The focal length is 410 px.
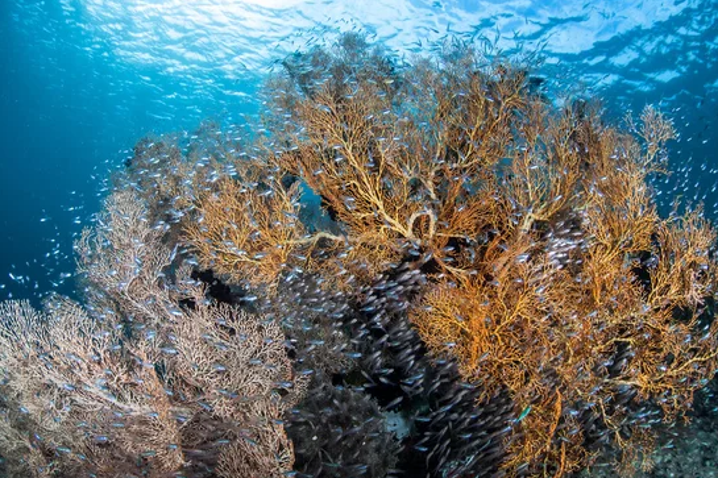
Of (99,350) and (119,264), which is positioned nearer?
(99,350)

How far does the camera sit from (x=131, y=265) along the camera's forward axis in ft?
19.5

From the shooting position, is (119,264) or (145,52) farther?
(145,52)

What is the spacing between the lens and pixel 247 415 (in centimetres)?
469

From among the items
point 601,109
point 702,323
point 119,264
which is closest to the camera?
point 119,264

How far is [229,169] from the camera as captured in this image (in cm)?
711

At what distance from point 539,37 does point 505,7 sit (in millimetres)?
2300

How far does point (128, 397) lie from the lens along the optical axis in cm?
461

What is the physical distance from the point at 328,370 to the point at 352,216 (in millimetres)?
2465

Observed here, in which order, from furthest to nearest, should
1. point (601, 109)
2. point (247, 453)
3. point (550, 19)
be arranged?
point (550, 19) → point (601, 109) → point (247, 453)

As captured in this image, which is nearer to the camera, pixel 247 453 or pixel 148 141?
pixel 247 453

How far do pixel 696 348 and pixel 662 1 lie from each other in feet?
59.3

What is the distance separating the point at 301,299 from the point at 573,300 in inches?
167

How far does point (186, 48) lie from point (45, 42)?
1616 centimetres

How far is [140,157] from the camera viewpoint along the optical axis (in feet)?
34.4

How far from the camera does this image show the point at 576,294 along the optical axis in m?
6.28

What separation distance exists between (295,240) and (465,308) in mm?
2892

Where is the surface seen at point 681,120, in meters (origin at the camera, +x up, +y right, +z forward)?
(8.02, 21.82, 28.25)

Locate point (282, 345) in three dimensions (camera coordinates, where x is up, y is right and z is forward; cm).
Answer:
(-135, -97, 512)

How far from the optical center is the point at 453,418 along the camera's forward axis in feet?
18.9

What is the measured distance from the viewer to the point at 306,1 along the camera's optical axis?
19764 mm

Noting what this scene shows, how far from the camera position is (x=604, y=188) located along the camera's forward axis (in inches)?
271

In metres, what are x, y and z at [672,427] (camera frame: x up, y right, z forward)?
(-3.17, 5.27, 6.97)
